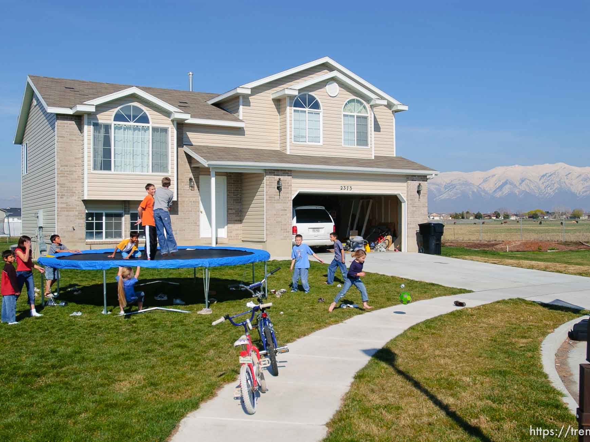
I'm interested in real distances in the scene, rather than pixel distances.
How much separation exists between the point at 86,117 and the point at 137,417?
1507 centimetres

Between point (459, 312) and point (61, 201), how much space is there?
13.7m

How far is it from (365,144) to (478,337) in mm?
15551

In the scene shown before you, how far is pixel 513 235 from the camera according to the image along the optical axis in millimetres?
45400

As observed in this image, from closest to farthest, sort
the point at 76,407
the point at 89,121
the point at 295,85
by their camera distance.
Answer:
the point at 76,407 < the point at 89,121 < the point at 295,85

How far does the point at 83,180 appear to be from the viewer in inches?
752

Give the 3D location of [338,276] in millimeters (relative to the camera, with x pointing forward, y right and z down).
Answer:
(16337, 1256, 1593)

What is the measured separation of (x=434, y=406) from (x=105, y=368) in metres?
4.31

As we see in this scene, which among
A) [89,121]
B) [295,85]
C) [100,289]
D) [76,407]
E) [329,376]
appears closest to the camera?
[76,407]

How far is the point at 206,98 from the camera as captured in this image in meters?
24.5

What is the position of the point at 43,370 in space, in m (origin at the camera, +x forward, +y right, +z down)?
(7.48, -3.30, 1.97)

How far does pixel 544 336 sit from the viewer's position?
924 centimetres

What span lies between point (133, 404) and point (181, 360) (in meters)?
1.75

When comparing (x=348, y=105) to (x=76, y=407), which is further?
(x=348, y=105)

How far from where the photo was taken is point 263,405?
20.1 feet

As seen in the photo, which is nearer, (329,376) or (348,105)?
(329,376)

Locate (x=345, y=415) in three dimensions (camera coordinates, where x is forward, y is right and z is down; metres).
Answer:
(5.76, 0.51, 1.98)

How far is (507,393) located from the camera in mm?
6385

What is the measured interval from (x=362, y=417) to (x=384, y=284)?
942 cm

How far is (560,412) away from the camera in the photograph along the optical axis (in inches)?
223

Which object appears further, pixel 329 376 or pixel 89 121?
pixel 89 121

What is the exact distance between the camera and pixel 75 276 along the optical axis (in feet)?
55.1

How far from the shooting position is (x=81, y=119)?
19.2 meters
